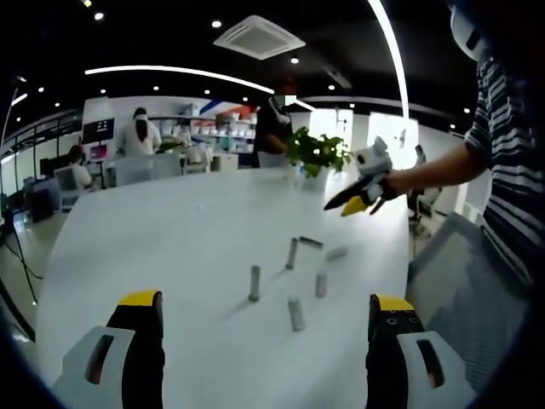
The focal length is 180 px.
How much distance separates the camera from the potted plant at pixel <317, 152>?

87.9 centimeters

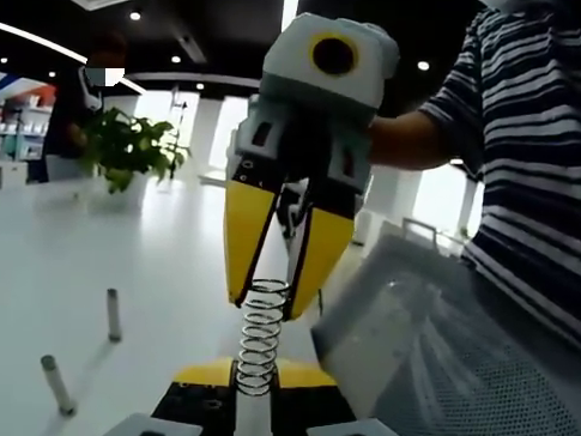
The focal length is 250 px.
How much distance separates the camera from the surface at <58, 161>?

86.6 centimeters

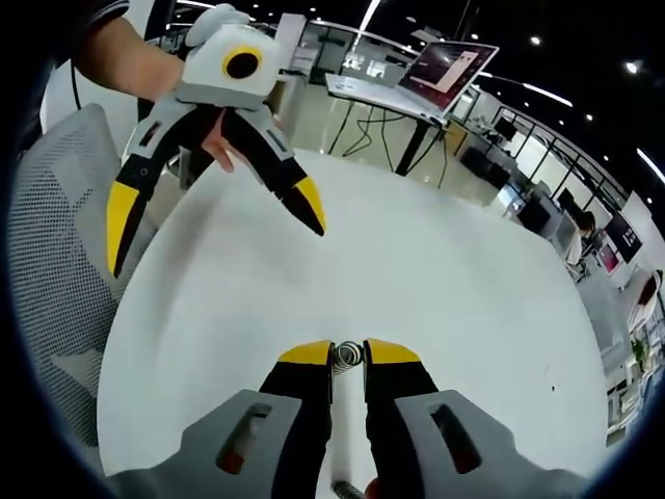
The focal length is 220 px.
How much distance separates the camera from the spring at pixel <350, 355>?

11.4 centimeters

